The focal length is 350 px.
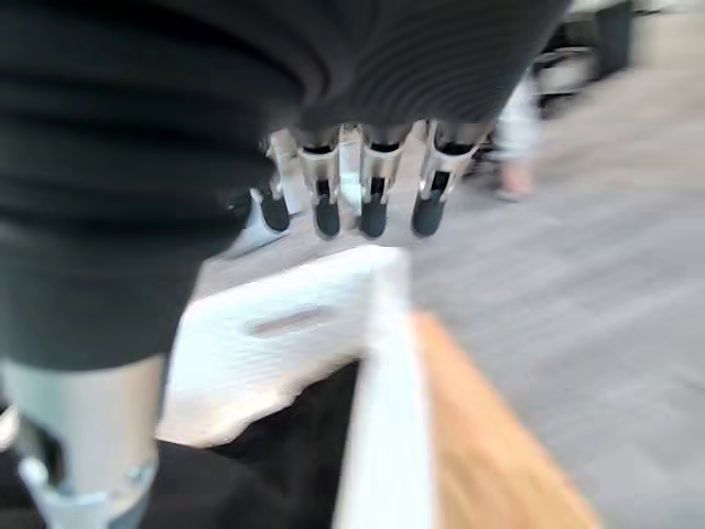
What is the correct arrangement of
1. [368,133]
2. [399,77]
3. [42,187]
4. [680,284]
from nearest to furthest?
[42,187], [399,77], [368,133], [680,284]

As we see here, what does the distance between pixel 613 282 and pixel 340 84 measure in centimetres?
124.2

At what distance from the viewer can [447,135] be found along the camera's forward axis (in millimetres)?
98

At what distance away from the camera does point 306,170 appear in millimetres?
148

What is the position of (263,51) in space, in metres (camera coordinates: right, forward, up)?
(-0.010, 0.048, 0.032)

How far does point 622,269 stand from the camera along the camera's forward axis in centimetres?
103.6

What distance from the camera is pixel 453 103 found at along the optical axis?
7.6 cm

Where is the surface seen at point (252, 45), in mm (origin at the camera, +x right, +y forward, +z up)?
(-11, 47, 32)

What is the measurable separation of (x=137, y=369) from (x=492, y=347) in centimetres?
103.9

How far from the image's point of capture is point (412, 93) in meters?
0.072

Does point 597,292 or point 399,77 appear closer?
point 399,77

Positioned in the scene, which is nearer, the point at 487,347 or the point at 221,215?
the point at 221,215

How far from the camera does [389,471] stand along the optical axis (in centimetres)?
21.1

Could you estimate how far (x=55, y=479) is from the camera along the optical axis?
6.6 centimetres

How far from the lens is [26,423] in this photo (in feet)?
0.199

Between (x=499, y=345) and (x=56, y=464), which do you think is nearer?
(x=56, y=464)

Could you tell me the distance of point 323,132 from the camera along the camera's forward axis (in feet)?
0.324

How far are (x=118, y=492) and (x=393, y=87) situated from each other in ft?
0.331

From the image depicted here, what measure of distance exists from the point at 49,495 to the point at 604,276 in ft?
4.247

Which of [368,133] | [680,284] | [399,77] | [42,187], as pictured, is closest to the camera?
[42,187]

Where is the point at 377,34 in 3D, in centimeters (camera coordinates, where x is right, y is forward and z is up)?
(0.7, 5.8, 4.1)

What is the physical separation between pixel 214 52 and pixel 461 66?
0.152ft

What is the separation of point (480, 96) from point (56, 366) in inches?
3.74
